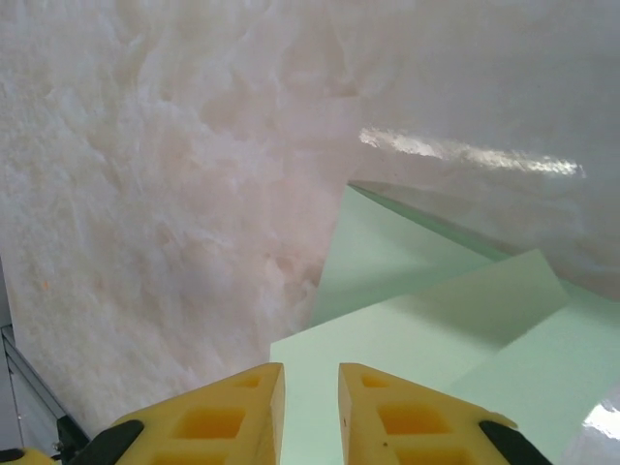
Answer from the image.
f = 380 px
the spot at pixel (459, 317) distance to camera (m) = 0.121
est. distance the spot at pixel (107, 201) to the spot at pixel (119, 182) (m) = 0.026
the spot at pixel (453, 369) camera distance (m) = 0.124
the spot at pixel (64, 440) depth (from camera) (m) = 0.411
